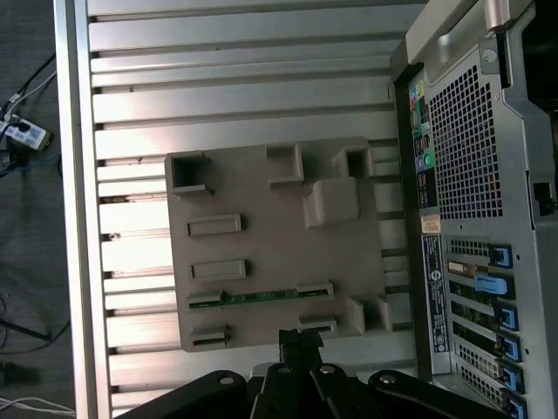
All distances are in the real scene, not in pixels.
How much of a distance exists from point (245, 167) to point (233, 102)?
7.3cm

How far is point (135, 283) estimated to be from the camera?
363 mm

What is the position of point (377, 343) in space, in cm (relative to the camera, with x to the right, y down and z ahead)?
(10.6, 13.6, 36.5)

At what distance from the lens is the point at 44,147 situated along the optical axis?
1.171 metres

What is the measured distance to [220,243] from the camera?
358mm

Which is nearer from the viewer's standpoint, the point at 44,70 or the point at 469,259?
the point at 469,259

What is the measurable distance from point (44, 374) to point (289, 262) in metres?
1.222

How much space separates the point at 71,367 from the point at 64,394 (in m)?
0.090

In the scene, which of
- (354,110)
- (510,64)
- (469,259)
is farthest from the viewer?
(354,110)

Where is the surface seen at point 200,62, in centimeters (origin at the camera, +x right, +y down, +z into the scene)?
(-8.3, -16.5, 37.3)

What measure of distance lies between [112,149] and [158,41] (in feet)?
0.420

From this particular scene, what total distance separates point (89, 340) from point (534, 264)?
39.8 centimetres

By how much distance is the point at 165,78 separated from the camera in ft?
1.221

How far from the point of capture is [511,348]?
228mm

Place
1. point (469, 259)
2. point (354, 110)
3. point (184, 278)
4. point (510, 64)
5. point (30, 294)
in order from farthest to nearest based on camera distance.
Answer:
point (30, 294) > point (354, 110) > point (184, 278) > point (469, 259) > point (510, 64)

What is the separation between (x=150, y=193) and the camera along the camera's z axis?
0.368 meters

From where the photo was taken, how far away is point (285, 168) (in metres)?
0.362

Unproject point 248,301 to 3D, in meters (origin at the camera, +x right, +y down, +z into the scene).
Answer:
(-0.028, 0.086, 0.342)

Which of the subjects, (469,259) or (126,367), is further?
(126,367)

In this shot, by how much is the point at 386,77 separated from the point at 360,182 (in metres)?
0.121

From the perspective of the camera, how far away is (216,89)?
14.65 inches

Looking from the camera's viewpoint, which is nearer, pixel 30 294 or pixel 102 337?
pixel 102 337

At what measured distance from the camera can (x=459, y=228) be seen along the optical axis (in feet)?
0.931
